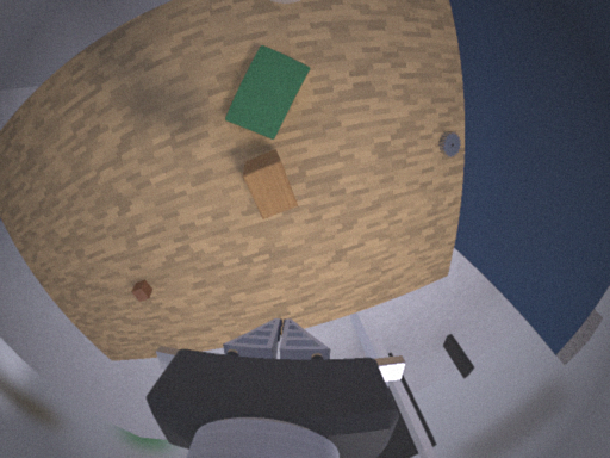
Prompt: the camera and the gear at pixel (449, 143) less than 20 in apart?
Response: Yes

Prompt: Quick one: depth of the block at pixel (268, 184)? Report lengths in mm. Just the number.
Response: 298

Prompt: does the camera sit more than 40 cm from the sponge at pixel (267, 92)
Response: No

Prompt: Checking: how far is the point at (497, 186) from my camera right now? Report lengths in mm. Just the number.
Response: 453

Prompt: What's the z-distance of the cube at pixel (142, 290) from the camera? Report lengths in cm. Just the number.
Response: 39.6

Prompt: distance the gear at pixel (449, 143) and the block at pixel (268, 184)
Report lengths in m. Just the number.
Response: 0.347

